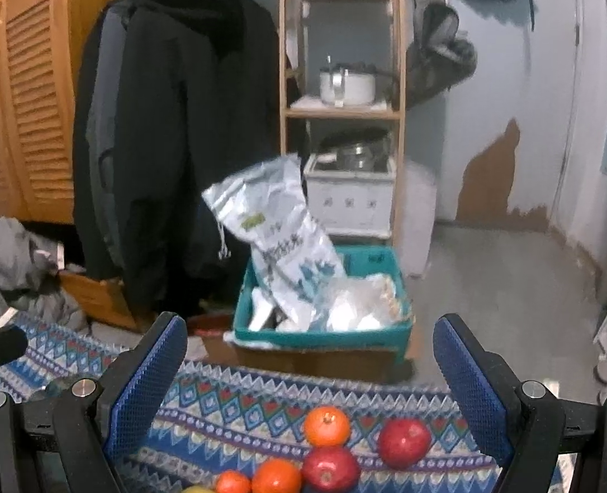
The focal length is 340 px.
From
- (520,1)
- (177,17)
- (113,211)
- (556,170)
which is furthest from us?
(556,170)

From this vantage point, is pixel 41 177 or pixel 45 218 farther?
pixel 45 218

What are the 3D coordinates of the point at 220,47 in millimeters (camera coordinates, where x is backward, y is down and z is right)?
(-725, -482, -207)

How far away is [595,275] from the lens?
3.906 ft

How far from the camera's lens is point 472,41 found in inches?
47.44

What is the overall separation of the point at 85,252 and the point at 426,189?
108.8 cm

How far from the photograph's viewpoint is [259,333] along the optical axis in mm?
644

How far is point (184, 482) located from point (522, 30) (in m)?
1.89

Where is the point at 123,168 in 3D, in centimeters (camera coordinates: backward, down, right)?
(-63.3, -15.7, -37.3)

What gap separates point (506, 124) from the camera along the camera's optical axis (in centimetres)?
136.4

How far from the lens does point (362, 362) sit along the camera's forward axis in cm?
67.6

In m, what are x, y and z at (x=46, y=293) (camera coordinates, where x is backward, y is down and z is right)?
(-0.946, 0.176, -0.892)

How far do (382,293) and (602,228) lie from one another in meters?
1.37

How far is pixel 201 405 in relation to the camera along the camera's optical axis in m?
0.47

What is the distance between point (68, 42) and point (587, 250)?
2.19m

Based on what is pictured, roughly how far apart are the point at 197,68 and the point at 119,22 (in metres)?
0.24

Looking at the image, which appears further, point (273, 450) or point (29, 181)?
point (29, 181)

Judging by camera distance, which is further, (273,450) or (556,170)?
(556,170)

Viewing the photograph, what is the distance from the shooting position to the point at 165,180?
662 millimetres

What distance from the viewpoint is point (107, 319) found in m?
1.07

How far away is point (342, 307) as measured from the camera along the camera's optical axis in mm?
686

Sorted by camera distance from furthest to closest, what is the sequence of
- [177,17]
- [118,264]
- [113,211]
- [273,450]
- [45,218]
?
1. [45,218]
2. [118,264]
3. [113,211]
4. [177,17]
5. [273,450]

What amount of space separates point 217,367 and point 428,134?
0.94 meters
